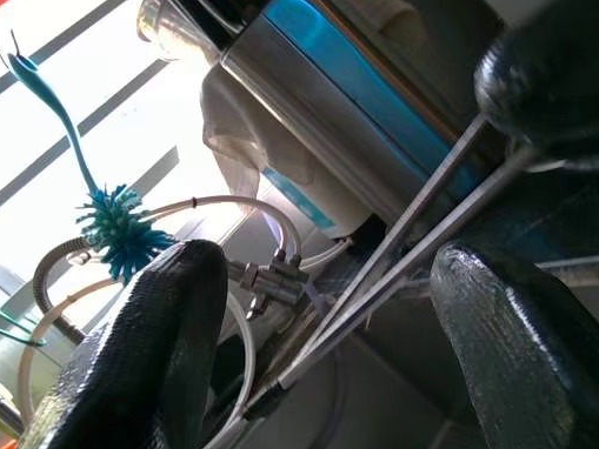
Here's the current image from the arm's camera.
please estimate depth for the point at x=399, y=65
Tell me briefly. In camera coordinates, the point at x=399, y=65 has a depth of 40 centimetres.
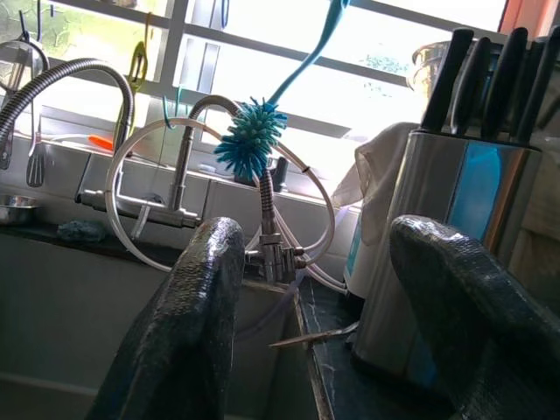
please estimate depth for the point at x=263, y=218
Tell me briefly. In camera coordinates, the point at x=263, y=218 has a depth of 39 centimetres.
